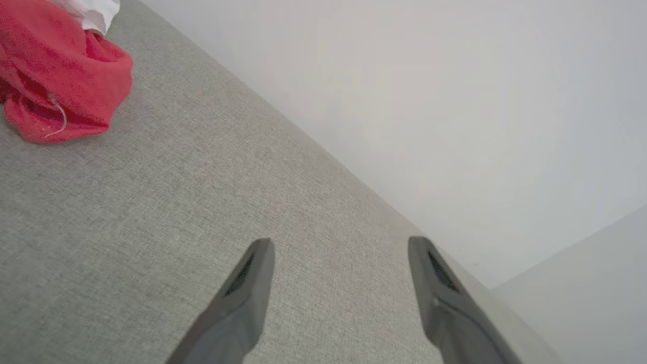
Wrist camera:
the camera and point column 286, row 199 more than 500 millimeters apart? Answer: No.
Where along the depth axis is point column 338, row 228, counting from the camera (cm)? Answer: 31.2 centimeters.
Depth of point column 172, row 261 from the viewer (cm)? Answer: 19.5 centimeters.
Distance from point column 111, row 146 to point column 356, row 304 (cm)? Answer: 20.3 centimeters.
